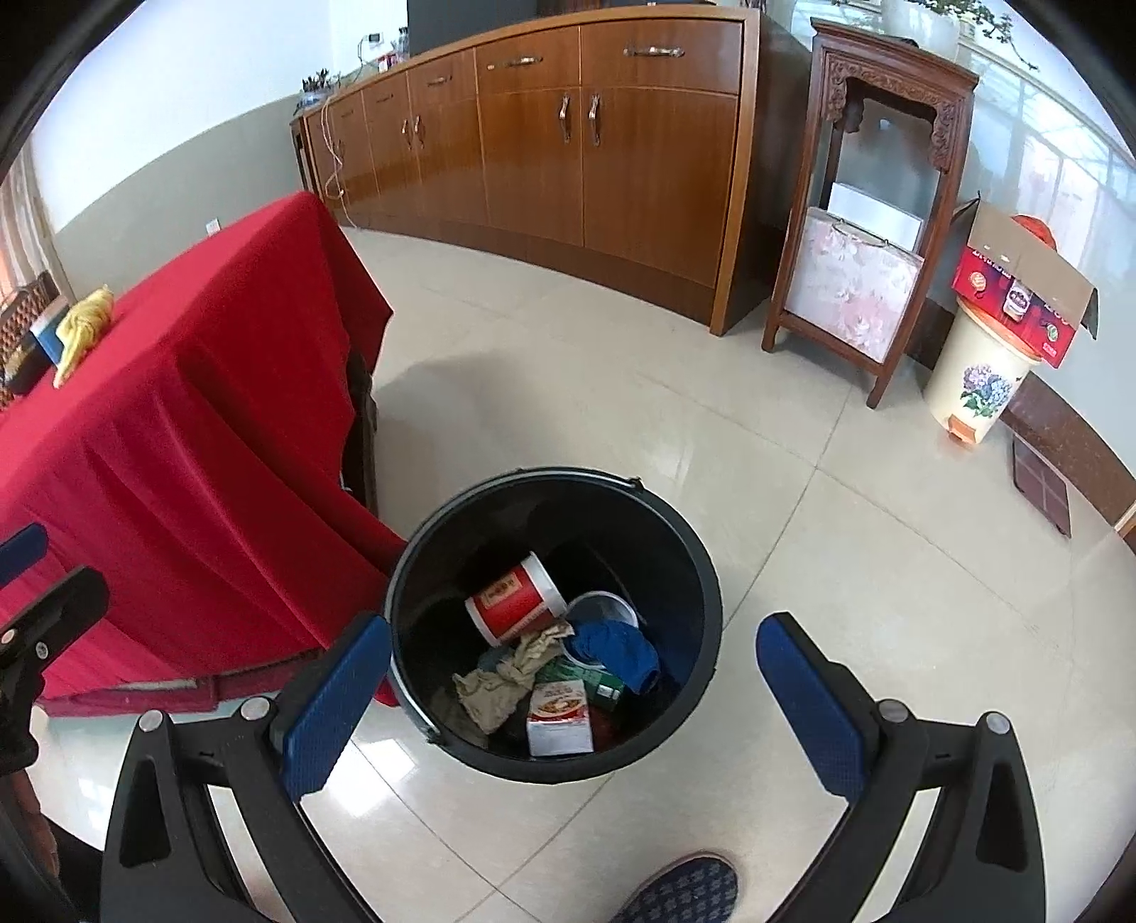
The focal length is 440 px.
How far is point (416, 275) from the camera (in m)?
1.220
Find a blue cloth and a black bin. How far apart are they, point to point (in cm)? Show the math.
Blue cloth: at (609, 642), depth ≈ 41.3 cm
Black bin: at (597, 530), depth ≈ 39.8 cm
Difference across the image ≈ 11.5 cm
Depth difference = 41.3 − 39.8 = 1.5 cm
Straight-line distance = √(difference across the image² + depth difference²) = √(11.5² + 1.5²) = 11.6 cm
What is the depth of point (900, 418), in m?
0.767
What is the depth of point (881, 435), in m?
0.732
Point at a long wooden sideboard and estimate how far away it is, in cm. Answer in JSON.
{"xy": [625, 148], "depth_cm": 74.1}
